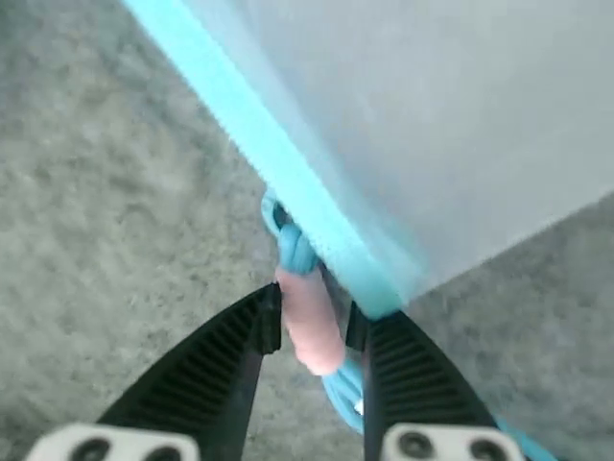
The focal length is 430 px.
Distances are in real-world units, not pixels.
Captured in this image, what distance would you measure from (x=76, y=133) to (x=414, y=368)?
10.3 centimetres

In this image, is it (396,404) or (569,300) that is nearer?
(396,404)

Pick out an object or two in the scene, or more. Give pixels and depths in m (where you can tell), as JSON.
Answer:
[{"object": "blue cord", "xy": [288, 239]}, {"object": "pouch", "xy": [431, 125], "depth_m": 0.113}]

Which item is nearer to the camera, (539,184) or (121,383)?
(539,184)

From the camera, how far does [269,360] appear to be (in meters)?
0.150

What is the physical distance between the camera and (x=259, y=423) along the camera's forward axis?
16.5 centimetres

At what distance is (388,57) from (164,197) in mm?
71

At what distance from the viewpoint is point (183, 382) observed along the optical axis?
0.088 meters

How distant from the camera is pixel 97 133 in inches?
4.51

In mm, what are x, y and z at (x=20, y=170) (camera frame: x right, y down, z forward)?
(-81, -17, 119)

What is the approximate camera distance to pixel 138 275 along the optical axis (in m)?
0.135

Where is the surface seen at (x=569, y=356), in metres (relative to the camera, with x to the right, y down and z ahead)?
(0.086, 0.043, 0.147)

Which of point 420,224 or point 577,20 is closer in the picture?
point 577,20

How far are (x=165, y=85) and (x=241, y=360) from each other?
0.229 feet

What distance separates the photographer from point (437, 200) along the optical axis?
122mm

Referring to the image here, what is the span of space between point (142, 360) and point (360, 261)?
0.089 m

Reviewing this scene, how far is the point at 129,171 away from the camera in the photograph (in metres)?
0.119

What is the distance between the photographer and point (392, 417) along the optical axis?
8.2 cm
